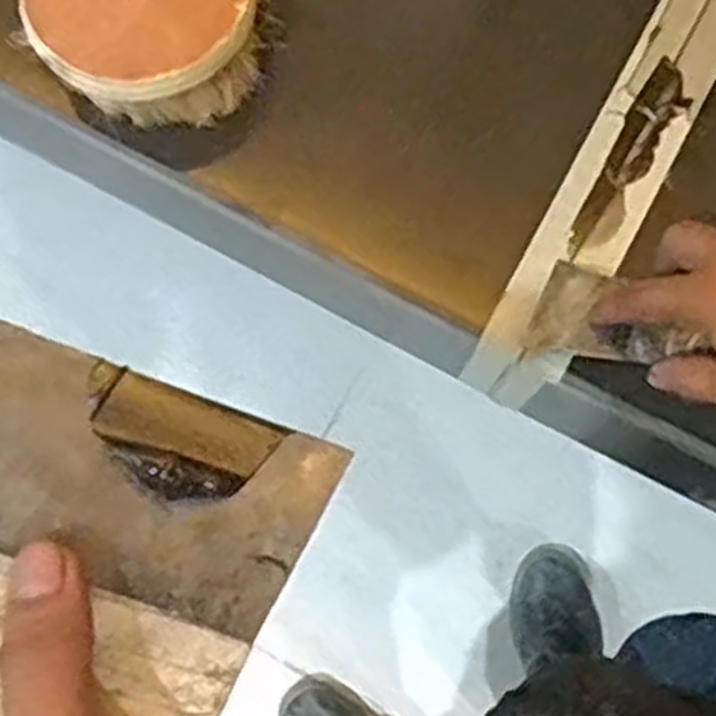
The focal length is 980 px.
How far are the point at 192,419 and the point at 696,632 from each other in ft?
2.240

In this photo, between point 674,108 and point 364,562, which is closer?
point 674,108

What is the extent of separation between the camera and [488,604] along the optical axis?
4.405 feet

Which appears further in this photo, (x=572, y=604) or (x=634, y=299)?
(x=572, y=604)

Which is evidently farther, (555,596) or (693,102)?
(555,596)

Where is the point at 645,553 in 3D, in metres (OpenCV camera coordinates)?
(0.392, 0.268, 1.352)

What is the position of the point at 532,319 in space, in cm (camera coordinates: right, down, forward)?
(9.9, -2.2, 56.4)

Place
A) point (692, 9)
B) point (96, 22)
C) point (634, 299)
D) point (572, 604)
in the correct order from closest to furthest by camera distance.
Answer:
point (634, 299)
point (96, 22)
point (692, 9)
point (572, 604)

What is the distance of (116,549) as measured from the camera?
25.1 cm

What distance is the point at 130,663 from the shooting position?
24.5 cm

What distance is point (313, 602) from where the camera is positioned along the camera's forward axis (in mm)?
1380

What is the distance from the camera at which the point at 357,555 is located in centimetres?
138.7

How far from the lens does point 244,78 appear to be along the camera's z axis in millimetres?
591

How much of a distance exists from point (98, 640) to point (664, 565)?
1.218 meters

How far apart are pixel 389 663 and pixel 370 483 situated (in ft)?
0.808

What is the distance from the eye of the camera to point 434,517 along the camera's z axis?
4.499 feet

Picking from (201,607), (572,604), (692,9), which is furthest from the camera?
(572,604)

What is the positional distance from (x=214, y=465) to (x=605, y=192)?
39.8 cm

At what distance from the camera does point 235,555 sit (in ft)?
0.852

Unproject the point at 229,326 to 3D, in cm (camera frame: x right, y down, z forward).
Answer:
(-19.4, -4.7, 146.9)

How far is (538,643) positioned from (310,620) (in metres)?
0.319

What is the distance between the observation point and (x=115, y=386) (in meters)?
0.260

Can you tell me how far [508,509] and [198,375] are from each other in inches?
20.00
